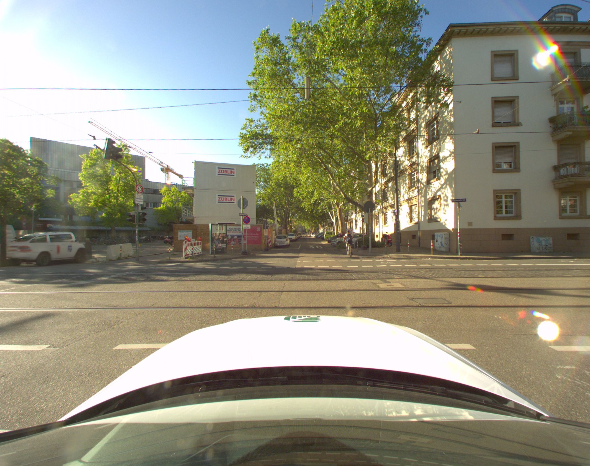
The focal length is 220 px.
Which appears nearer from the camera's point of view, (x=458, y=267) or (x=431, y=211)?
(x=458, y=267)

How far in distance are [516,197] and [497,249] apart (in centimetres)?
379

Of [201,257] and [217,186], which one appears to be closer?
[201,257]

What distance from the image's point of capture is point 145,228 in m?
48.5

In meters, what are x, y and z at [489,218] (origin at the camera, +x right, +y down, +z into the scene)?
(13.02, -0.88, 15.06)

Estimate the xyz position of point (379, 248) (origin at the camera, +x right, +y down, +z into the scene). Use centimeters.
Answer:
(678, 142, 1870)

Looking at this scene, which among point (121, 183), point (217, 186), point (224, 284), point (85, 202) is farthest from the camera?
point (121, 183)

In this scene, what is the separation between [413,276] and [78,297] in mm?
10046

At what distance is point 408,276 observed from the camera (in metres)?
7.91

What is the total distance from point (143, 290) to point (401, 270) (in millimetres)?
9228

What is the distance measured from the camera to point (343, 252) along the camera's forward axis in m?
18.2

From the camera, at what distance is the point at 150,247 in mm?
25410

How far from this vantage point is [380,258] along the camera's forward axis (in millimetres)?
13452

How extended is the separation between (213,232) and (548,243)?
23.4 m

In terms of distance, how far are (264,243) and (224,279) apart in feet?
49.6

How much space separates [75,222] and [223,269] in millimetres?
54733

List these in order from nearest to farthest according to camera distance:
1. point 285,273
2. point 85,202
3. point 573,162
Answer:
1. point 285,273
2. point 573,162
3. point 85,202

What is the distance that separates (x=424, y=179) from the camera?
62.7ft

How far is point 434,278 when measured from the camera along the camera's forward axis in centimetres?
736

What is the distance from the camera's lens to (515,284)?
20.8 feet

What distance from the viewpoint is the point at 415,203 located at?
818 inches

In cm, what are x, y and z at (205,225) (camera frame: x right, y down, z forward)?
(-882, -54, 2083)

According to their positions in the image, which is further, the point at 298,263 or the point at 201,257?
the point at 201,257
